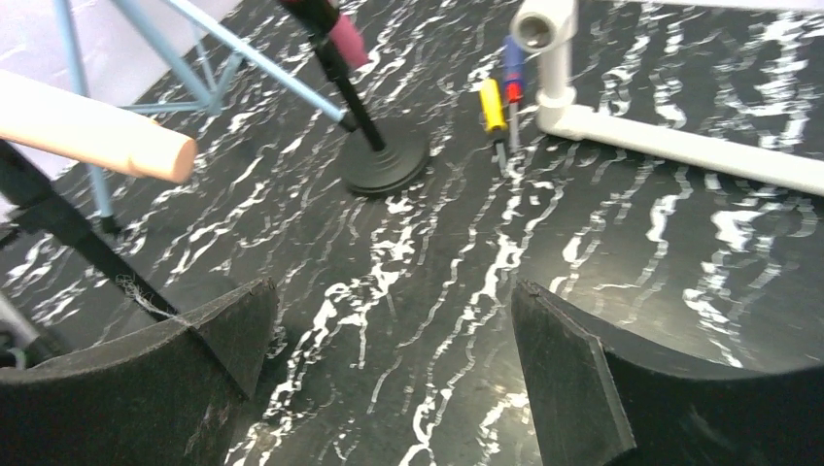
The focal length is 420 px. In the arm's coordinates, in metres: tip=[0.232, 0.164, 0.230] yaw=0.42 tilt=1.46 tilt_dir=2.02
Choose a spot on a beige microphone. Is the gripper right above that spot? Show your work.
Beige microphone: at (55, 121)
Where the gripper would land: (485, 408)
Error right in the picture ≈ -0.160 m
Error up in the picture ≈ 0.096 m
Picture right, in the arm's axes = (cos(yaw), sin(yaw)) = (cos(0.42), sin(0.42)) = (0.913, 0.408)
Picture up, in the arm's axes = (-sin(yaw), cos(yaw)) = (-0.408, 0.913)
Move = error right × picture right + error up × picture up = -0.160 × (0.913, 0.408) + 0.096 × (-0.408, 0.913) = (-0.185, 0.022) m
Target = tip + move = (0.232, 0.164) + (-0.185, 0.022) = (0.047, 0.186) m
Length of the move = √((-0.185)² + 0.022²) = 0.186 m
Lined up (within 0.02 m)? 0.186 ≥ 0.02, so no
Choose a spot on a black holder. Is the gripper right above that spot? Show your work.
Black holder: at (382, 159)
Where the gripper would land: (485, 408)
Error right in the picture ≈ -0.081 m
Error up in the picture ≈ 0.262 m
Picture right, in the arm's axes = (cos(yaw), sin(yaw)) = (cos(0.42), sin(0.42)) = (0.913, 0.408)
Picture up, in the arm's axes = (-sin(yaw), cos(yaw)) = (-0.408, 0.913)
Move = error right × picture right + error up × picture up = -0.081 × (0.913, 0.408) + 0.262 × (-0.408, 0.913) = (-0.181, 0.206) m
Target = tip + move = (0.232, 0.164) + (-0.181, 0.206) = (0.051, 0.370) m
Length of the move = √((-0.181)² + 0.206²) = 0.274 m
Lined up (within 0.02 m)? 0.274 ≥ 0.02, so no
